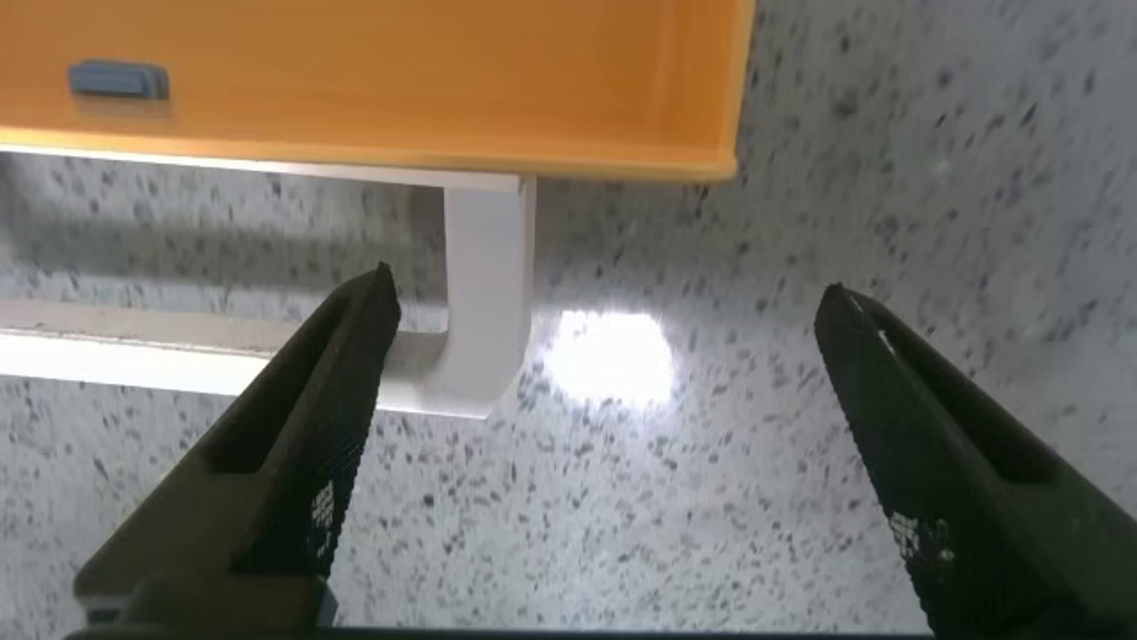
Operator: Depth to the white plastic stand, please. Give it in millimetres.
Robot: 118 mm
